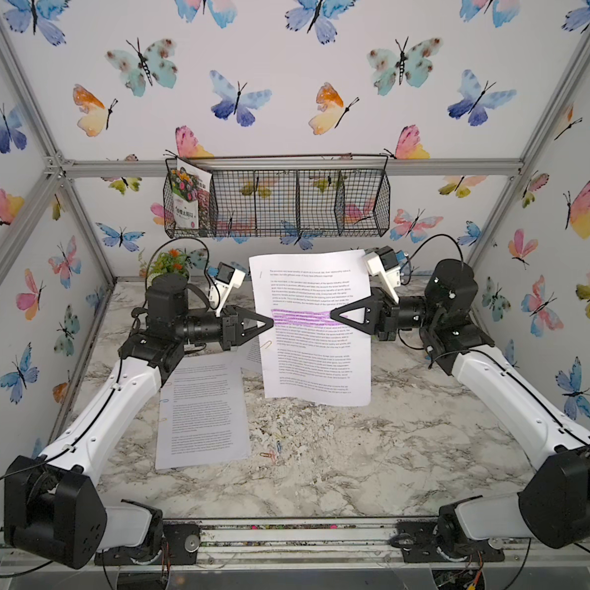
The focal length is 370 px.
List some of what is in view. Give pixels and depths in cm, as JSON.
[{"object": "black wire basket", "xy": [246, 196], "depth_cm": 99.4}, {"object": "colourful seed packet booklet", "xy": [186, 191], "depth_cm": 91.6}]
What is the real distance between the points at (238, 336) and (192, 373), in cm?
39.7
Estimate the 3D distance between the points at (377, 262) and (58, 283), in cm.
84.9
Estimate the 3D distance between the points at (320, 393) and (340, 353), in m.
0.09
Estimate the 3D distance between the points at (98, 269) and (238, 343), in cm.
75.4
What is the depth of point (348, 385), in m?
0.71
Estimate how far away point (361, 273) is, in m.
0.63
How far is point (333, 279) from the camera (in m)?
0.63
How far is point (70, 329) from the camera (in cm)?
105.7
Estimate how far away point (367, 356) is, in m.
0.68
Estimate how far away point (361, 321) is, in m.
0.65
